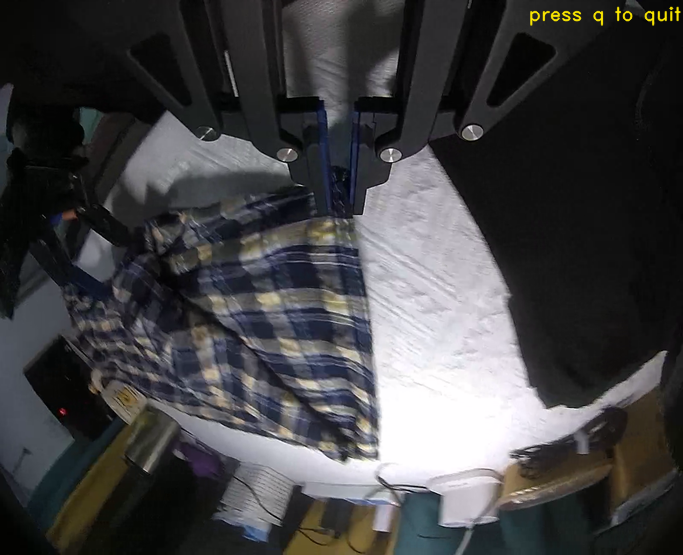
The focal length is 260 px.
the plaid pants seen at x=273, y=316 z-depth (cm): 17.1
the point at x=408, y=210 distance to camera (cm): 12.4
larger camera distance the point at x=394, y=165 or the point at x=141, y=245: point at x=141, y=245
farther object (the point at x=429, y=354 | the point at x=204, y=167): point at x=429, y=354
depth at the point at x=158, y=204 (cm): 16.3
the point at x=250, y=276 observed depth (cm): 15.8
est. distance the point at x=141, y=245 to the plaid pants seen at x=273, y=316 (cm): 12.0
